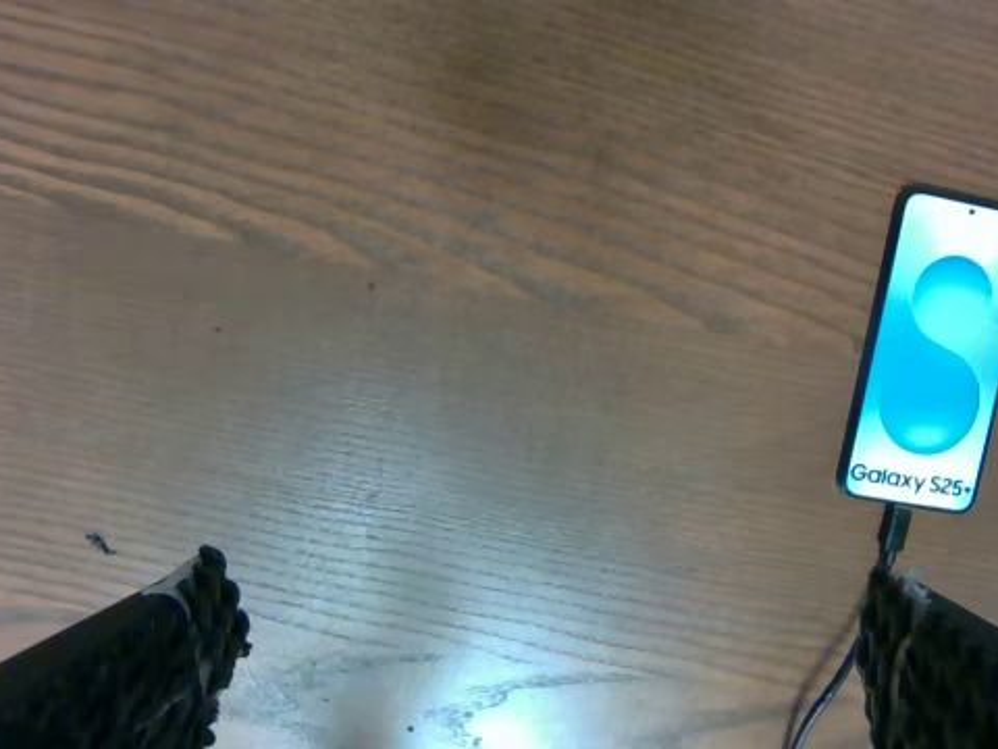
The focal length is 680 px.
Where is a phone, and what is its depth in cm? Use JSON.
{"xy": [953, 277], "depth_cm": 33.7}
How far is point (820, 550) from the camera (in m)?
0.352
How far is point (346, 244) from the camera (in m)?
0.308
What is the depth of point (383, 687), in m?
0.331
